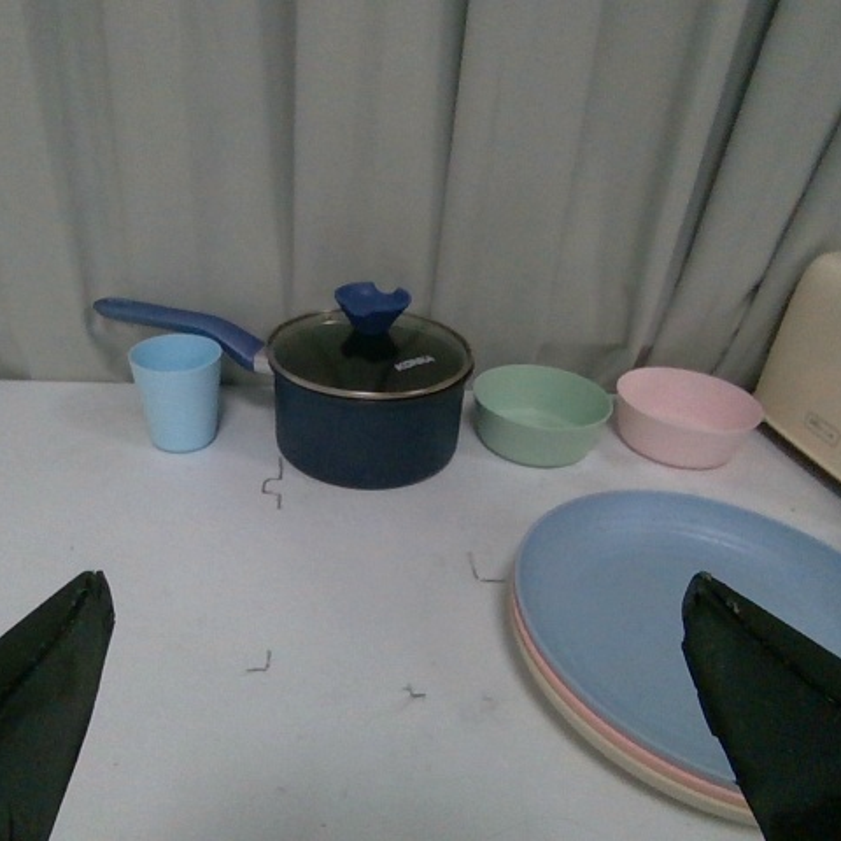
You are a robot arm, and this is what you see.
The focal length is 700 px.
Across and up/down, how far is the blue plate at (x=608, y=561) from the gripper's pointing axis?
The gripper should go 19.0 centimetres to the right and 24.6 centimetres down.
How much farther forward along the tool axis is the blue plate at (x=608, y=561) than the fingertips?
Approximately 29.0 centimetres.
